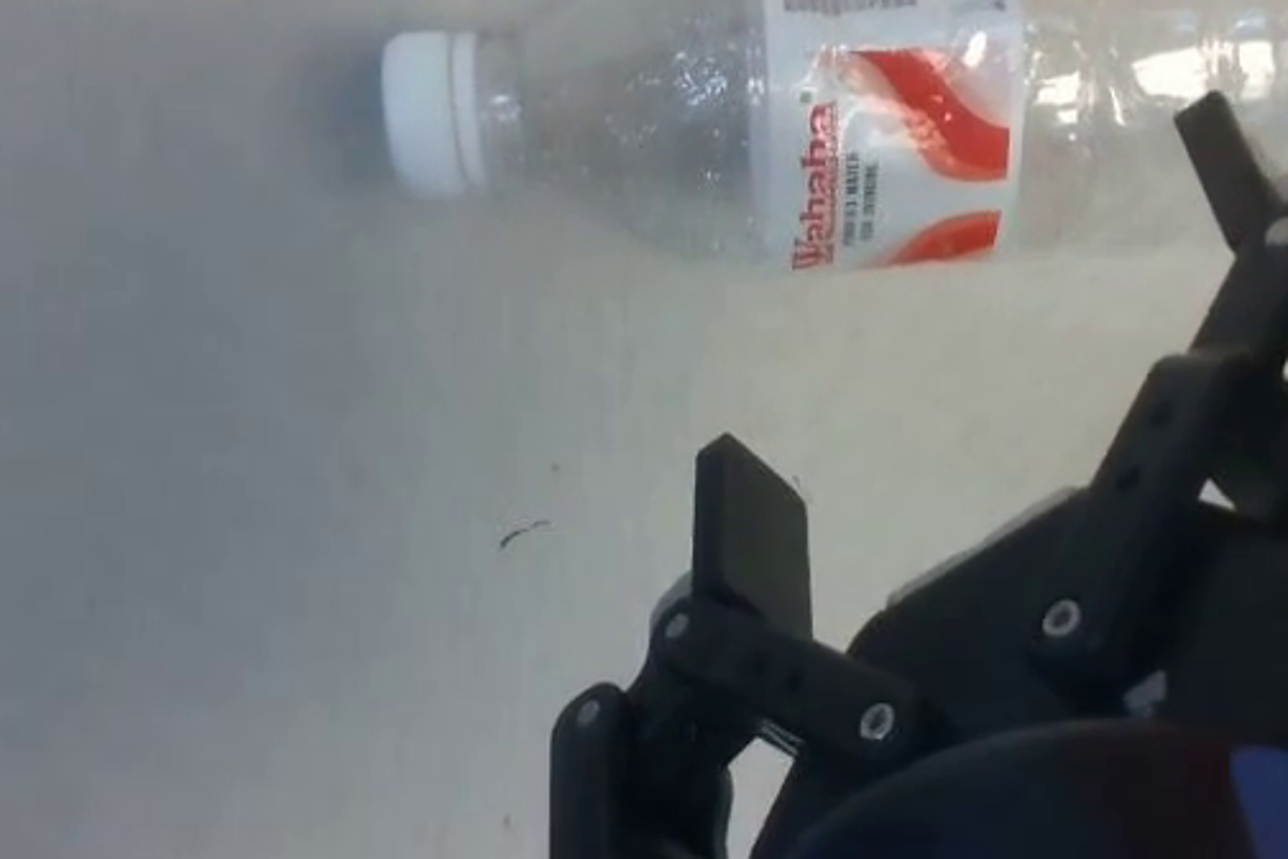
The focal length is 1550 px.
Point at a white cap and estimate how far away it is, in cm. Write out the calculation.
Pixel: (430, 67)
Opposite edges: (427, 31), (439, 197)
Size in the image = √((439 - 427)² + (197 - 31)²) = 166 px
Actual size ≈ 3.1 cm
Depth = focal length × actual size / size in the image = 1550 × 3.1 / 166 = 28.9 cm
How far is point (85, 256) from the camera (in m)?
0.360
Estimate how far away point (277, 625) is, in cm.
44.2
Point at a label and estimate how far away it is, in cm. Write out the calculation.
Pixel: (890, 118)
Opposite edges: (767, 91), (1025, 88)
Size in the image = √((1025 - 767)² + (91 - 88)²) = 258 px
Actual size ≈ 4.8 cm
Depth = focal length × actual size / size in the image = 1550 × 4.8 / 258 = 28.8 cm
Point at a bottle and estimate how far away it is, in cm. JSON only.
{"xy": [811, 88], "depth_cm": 28.7}
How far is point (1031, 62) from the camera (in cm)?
28.9
